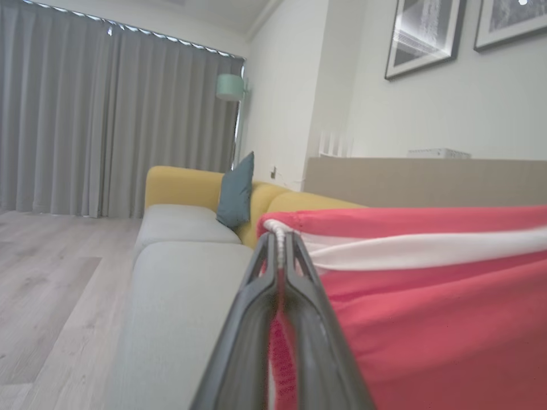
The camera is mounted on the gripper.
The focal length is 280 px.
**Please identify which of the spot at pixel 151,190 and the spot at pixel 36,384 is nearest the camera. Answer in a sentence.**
In the comparison between the spot at pixel 151,190 and the spot at pixel 36,384, the closer to the camera is the spot at pixel 36,384.

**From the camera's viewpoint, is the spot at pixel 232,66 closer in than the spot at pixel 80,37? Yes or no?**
no

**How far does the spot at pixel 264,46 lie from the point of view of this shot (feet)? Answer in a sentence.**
The distance from the camera to the spot at pixel 264,46 is 9.4 ft.

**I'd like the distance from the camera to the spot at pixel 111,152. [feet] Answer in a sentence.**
Measured from the camera, the spot at pixel 111,152 is 10.2 ft away.

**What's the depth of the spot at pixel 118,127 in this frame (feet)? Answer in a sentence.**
Looking through the camera, the spot at pixel 118,127 is about 10.2 ft away.

